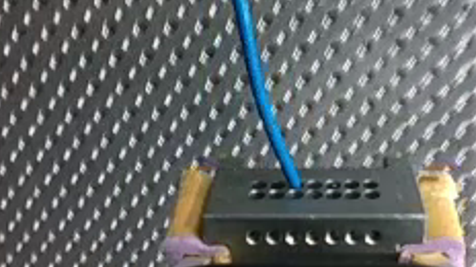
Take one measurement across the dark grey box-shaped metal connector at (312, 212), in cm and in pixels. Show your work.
Real span: about 4.1 cm
Edges: (203, 215), (423, 210)
Span in pixels = sqrt((423 - 203)^2 + (215 - 210)^2) = 220 px
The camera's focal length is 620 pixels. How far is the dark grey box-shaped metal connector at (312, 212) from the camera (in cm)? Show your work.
Depth = focal length * real span / span in pixels = 620 * 4.1 / 220 = 11.6 cm
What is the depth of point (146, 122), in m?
0.421
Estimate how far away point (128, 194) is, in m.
0.446
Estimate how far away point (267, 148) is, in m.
0.422
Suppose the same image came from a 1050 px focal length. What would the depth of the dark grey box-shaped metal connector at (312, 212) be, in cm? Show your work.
Depth = focal length * real span / span in pixels = 1050 * 4.1 / 220 = 19.6 cm
